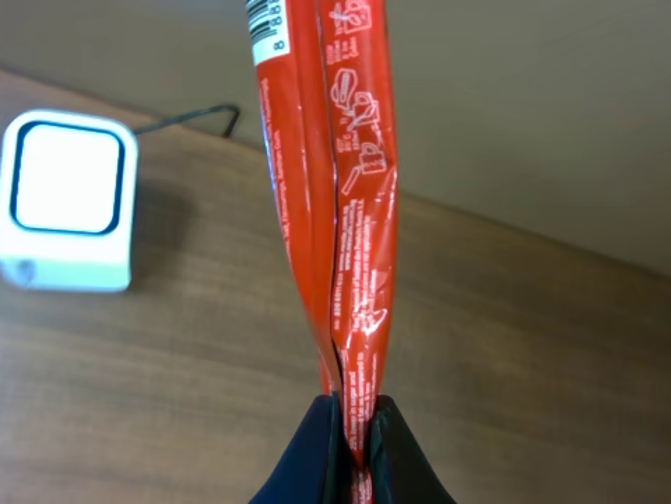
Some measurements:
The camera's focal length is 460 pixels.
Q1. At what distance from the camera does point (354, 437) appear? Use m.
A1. 0.079m

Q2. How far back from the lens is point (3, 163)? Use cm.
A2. 34.1cm

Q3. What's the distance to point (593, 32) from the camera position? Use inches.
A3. 12.7in

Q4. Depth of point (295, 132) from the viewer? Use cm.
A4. 8.5cm

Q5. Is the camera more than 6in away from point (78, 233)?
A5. Yes

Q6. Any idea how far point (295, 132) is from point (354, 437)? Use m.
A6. 0.056m

